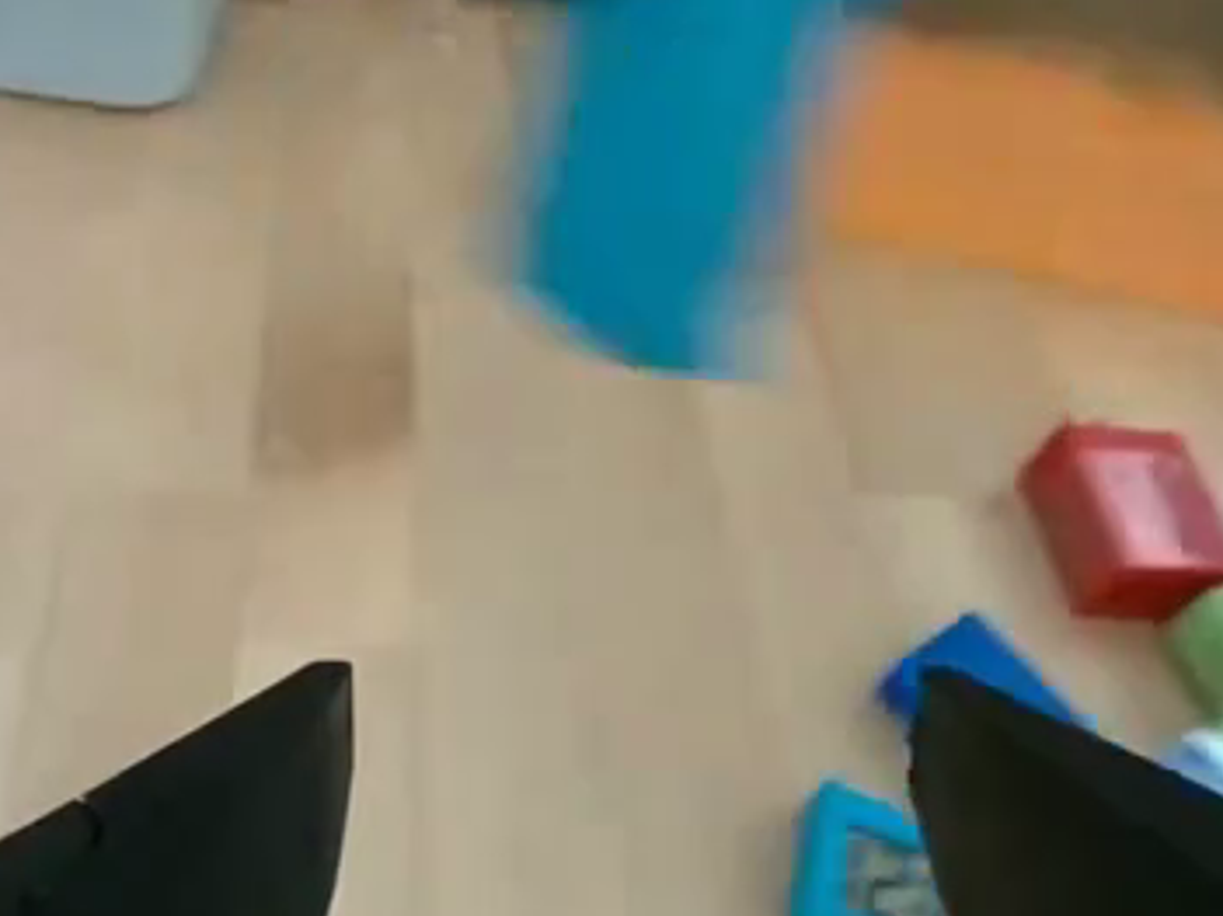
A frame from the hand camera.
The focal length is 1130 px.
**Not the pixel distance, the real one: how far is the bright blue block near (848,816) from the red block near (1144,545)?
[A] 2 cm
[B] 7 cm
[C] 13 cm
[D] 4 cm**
C

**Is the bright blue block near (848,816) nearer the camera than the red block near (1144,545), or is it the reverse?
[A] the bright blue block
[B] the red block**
A

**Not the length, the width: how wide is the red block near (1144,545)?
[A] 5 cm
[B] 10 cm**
A

